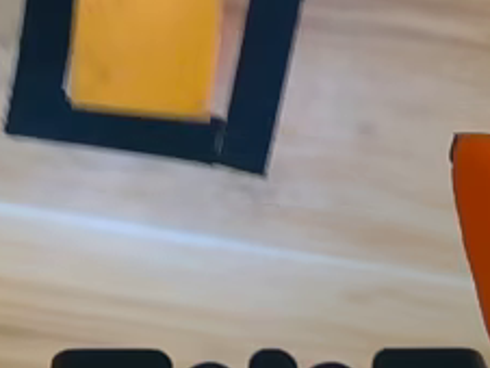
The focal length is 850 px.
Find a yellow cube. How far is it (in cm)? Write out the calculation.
Pixel: (144, 44)
Endpoints: (71, 35), (218, 52)
Apparent size = sqrt((218 - 71)^2 + (52 - 35)^2) = 148 px
Actual size ≈ 4.1 cm
Distance = focal length * actual size / apparent size = 850 * 4.1 / 148 = 23.5 cm
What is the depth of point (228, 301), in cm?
33.9
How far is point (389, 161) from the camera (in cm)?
32.8
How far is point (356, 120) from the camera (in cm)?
32.4
